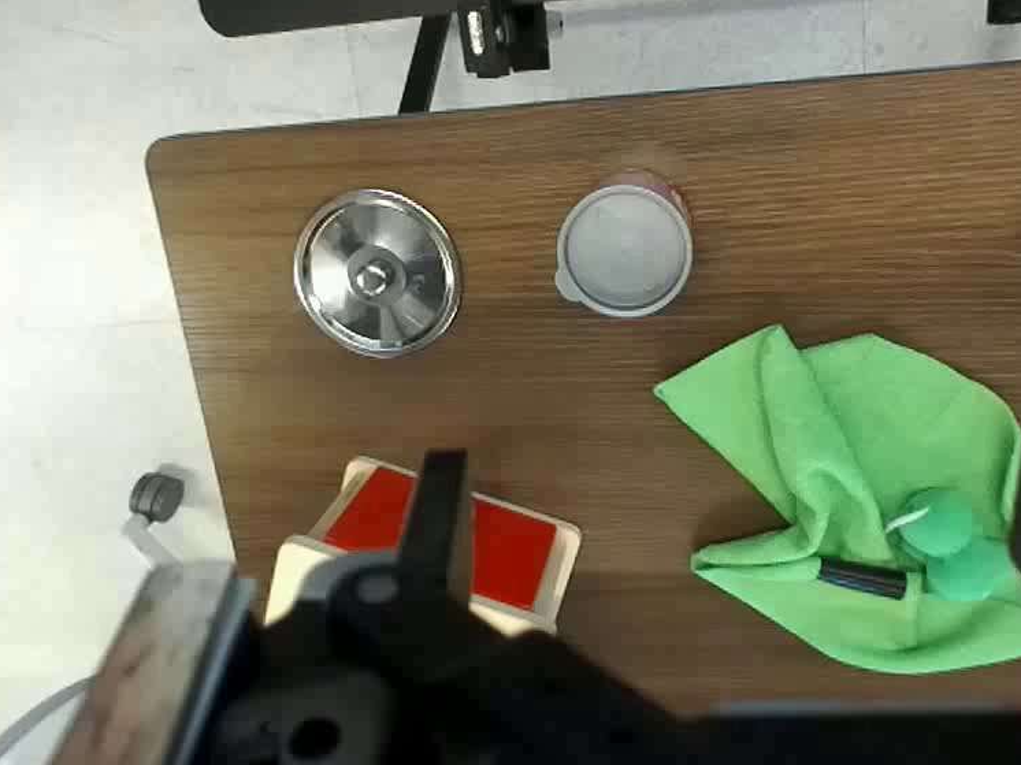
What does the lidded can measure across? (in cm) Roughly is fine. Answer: 7 cm
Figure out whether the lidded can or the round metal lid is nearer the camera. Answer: The lidded can
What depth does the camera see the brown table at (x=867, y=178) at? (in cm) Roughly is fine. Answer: 52 cm
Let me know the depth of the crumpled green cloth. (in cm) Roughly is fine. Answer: 56 cm
